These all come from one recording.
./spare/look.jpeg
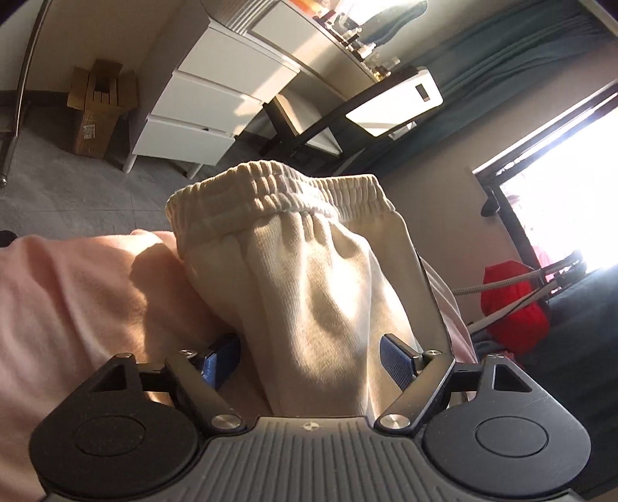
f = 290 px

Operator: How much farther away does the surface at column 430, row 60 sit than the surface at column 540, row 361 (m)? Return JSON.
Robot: {"estimate_m": 0.17}
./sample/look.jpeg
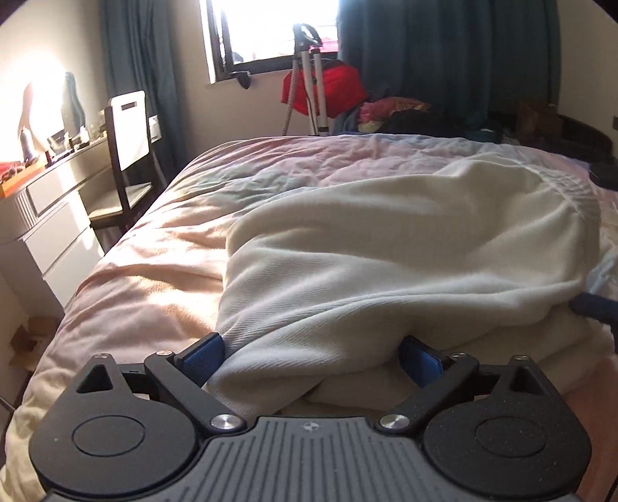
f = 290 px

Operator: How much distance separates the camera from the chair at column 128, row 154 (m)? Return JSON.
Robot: {"estimate_m": 1.07}
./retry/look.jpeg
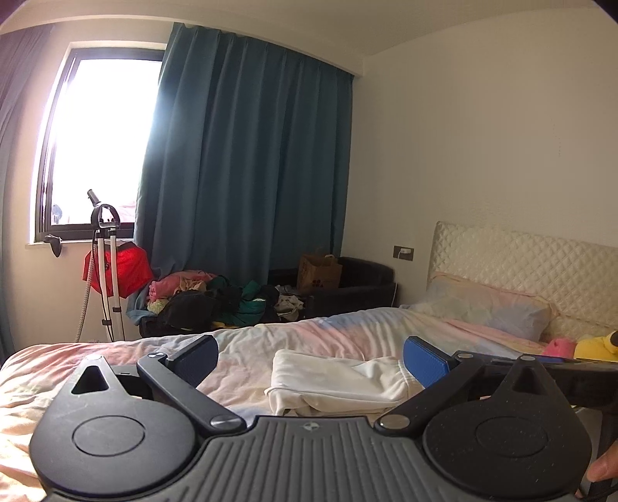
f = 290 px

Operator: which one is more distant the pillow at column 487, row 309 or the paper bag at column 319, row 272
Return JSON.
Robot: {"estimate": "paper bag"}
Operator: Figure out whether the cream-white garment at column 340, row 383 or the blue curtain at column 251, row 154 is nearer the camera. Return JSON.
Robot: {"estimate": "cream-white garment"}
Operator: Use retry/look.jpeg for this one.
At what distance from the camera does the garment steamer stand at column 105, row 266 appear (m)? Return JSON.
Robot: {"estimate_m": 1.08}
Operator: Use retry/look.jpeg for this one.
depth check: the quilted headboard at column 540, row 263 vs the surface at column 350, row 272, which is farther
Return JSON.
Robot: {"estimate": "surface at column 350, row 272"}
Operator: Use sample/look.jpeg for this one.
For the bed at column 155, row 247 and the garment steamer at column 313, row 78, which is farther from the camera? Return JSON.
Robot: {"estimate": "garment steamer"}
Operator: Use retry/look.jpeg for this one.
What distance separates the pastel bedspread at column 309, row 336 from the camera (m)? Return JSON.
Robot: {"estimate_m": 0.98}
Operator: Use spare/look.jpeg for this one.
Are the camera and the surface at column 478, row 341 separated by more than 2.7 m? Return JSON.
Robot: {"estimate": false}
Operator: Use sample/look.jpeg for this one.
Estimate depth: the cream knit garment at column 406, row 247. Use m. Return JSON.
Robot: {"estimate_m": 0.20}
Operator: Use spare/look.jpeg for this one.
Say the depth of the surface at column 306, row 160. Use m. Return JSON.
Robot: {"estimate_m": 1.68}
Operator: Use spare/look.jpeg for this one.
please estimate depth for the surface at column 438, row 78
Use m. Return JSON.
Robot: {"estimate_m": 1.24}
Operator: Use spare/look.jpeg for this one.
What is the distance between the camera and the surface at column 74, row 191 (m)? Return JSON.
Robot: {"estimate_m": 0.65}
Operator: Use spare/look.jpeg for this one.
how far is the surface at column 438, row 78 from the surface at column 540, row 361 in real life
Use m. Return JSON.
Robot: {"estimate_m": 1.62}
